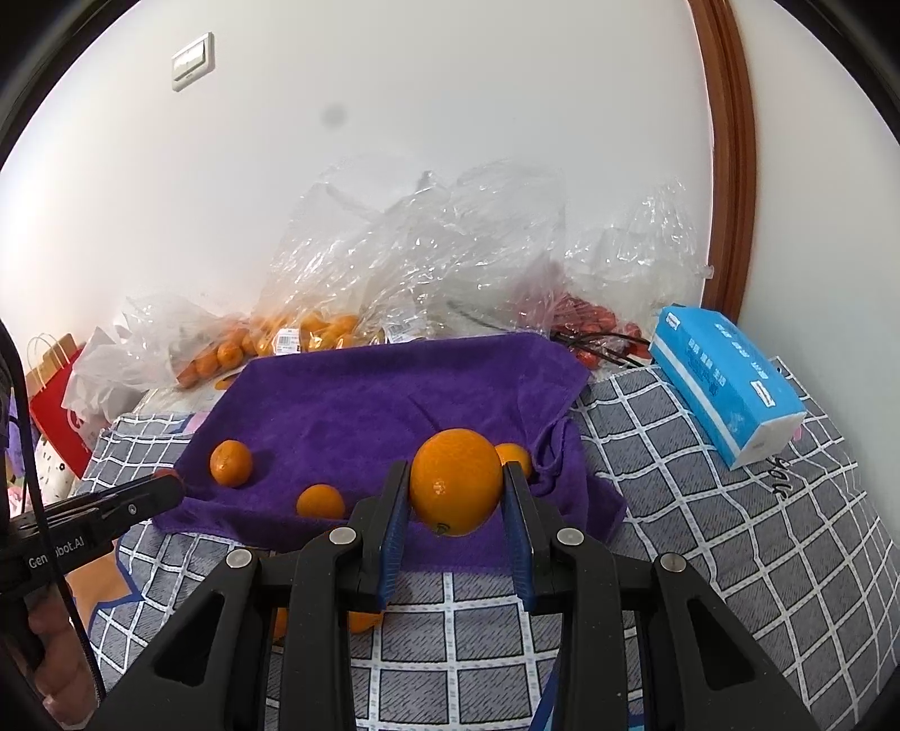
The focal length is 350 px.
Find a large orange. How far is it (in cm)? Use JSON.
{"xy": [457, 473], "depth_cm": 10.3}
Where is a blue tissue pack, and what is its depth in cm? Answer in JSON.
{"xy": [748, 409], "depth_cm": 18.1}
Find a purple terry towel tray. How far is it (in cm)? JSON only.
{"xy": [332, 417], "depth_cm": 31.5}
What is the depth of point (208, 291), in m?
0.464
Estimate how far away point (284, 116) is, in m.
0.324
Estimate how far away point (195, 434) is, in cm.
26.2
